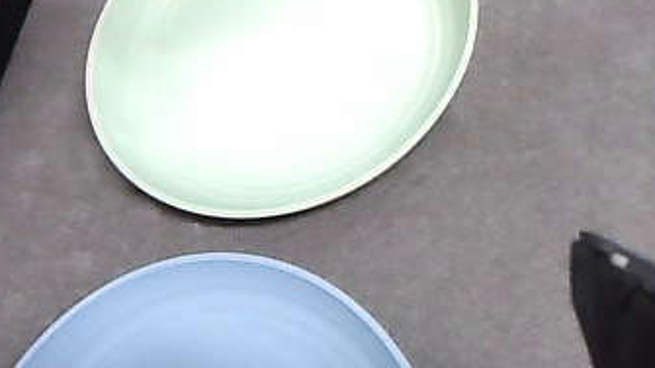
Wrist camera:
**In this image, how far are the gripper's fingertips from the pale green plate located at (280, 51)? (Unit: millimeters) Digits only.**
322

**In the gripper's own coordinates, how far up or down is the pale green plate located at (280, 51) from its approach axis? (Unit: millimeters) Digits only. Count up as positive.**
-69

